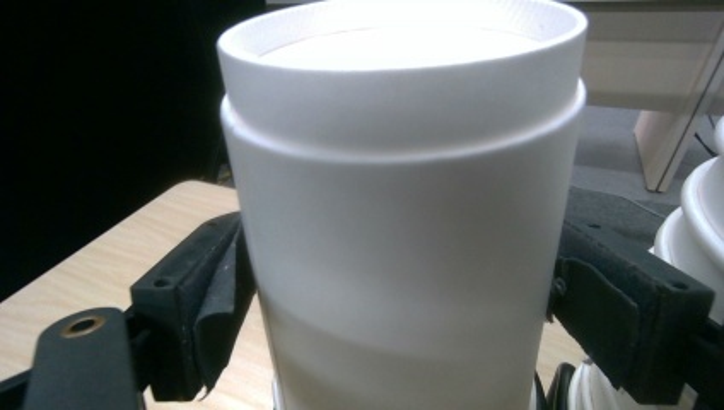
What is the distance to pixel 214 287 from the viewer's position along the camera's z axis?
0.238 ft

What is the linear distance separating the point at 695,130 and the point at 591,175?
0.420 metres

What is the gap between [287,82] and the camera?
0.152 feet

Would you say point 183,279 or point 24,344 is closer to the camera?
point 183,279

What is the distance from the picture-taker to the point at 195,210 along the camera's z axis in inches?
18.98

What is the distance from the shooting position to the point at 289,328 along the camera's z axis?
71 millimetres

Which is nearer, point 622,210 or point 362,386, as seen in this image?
point 362,386

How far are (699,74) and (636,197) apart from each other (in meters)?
0.491

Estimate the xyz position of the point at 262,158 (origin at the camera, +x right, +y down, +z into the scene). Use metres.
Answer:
(-0.014, -0.007, 0.054)

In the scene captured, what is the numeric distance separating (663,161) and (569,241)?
1683 millimetres

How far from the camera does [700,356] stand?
0.202 feet

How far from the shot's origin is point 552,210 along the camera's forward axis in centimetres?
6.1

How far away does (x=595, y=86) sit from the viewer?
1.331 metres

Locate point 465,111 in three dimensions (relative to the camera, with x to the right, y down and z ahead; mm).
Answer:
(13, -11, 45)

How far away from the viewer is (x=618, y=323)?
2.73 inches

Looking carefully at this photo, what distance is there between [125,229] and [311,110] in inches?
19.91

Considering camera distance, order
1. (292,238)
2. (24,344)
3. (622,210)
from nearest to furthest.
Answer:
1. (292,238)
2. (24,344)
3. (622,210)

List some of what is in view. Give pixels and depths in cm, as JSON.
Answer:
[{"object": "cup", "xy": [402, 212], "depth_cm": 5.1}]
